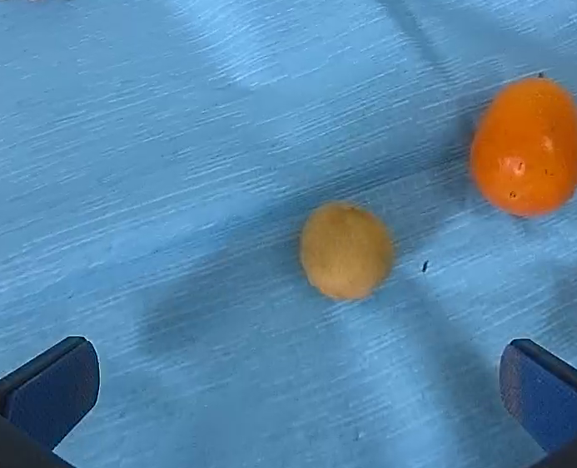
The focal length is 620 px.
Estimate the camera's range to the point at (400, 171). 180 mm from the camera.
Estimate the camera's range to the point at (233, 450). 153 mm from the camera.
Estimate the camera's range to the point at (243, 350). 163 mm from the camera.
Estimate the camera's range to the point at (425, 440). 152 mm from the camera.
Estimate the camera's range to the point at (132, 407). 157 mm from the camera.
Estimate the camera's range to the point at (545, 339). 160 mm from the camera.
